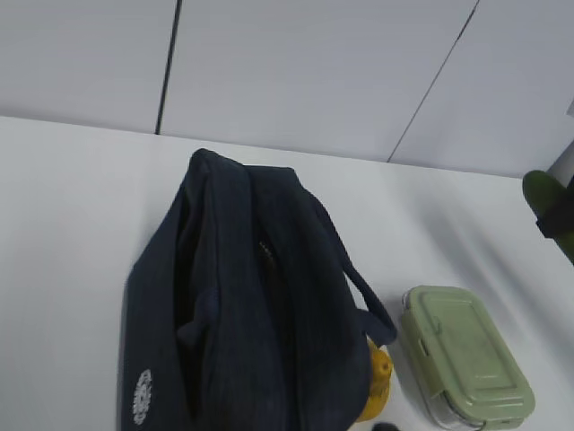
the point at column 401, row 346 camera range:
0.45 m.
